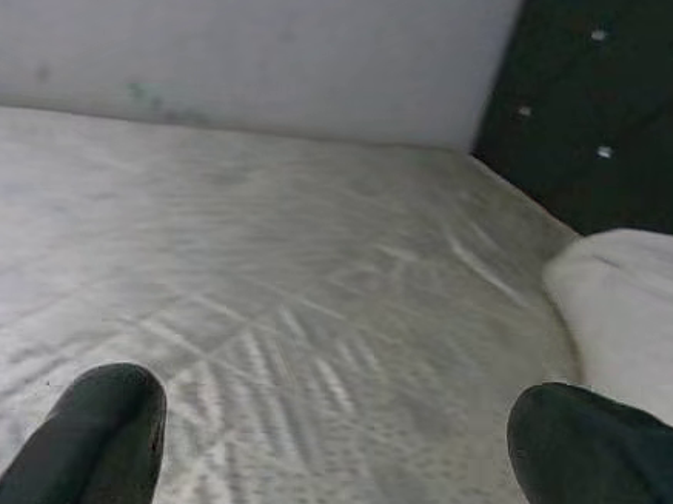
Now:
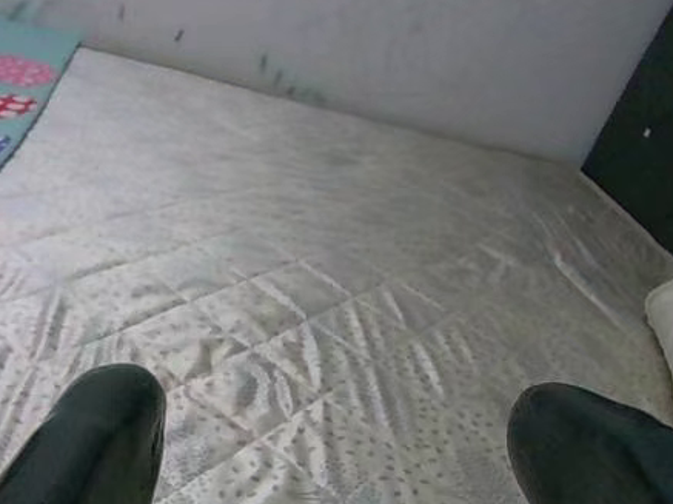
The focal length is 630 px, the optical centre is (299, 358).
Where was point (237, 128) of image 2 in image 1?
[116, 162]
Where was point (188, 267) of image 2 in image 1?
[70, 320]
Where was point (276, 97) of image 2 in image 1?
[155, 124]
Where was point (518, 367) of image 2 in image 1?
[426, 366]
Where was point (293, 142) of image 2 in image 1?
[176, 168]
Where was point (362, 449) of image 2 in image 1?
[271, 486]
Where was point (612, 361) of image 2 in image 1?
[519, 343]
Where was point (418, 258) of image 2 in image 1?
[315, 270]
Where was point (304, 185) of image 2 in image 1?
[190, 212]
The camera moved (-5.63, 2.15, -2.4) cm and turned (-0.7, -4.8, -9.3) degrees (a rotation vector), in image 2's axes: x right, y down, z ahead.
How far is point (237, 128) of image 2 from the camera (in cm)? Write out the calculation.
Match in image 1: (116, 162)
Lens distortion: small
With the camera's turn undone = (116, 162) rotated by (0.7, 4.8, 9.3) degrees = (205, 135)
Disparity in x = 205 - 237 = -32 px
Pixels from centre = 205 - 299 = -94 px
Depth = (focal length * move right - pixels from centre * move ahead) / disparity = (630 * (-5.63) - (-94) * (-2.4)) / (-32) = (-3546.9 - 225.6) / (-32) = -3772.5 / (-32) = 117.9 cm
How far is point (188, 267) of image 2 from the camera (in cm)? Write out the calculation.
Match in image 1: (70, 320)
Lens distortion: small
With the camera's turn undone = (70, 320) rotated by (0.7, 4.8, 9.3) degrees = (137, 282)
Disparity in x = 137 - 188 = -51 px
Pixels from centre = 137 - 299 = -162 px
Depth = (focal length * move right - pixels from centre * move ahead) / disparity = (630 * (-5.63) - (-162) * (-2.4)) / (-51) = (-3546.9 - 388.8) / (-51) = -3935.7 / (-51) = 77.2 cm
